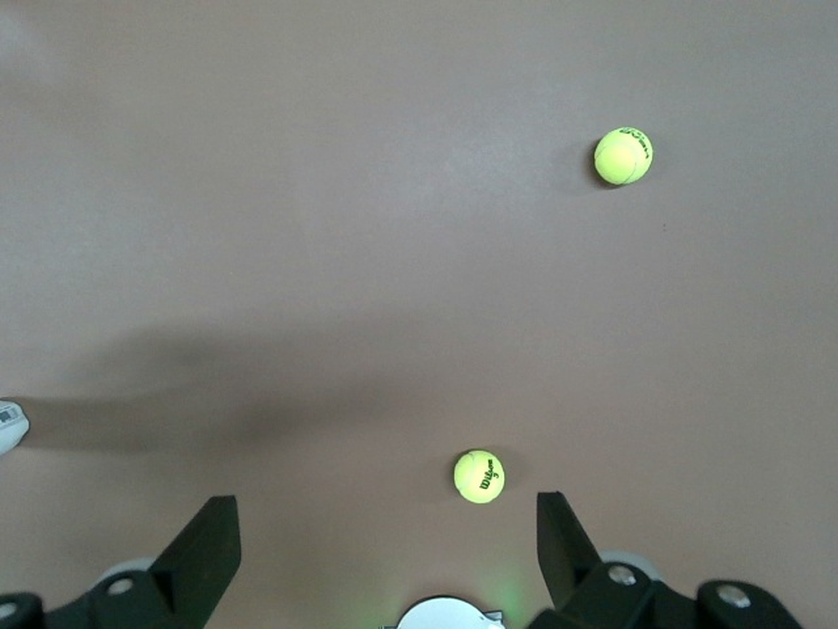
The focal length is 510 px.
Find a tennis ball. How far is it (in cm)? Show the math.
Pixel: (623, 153)
Edge pixels: (595, 155), (652, 155)
Size in the image = 652 - 595 = 57 px
Real size ≈ 6.6 cm
Depth = focal length · real size / size in the image = 510 · 6.6 / 57 = 59.1 cm
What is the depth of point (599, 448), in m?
0.724
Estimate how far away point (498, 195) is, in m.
0.661
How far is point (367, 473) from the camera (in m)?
0.727
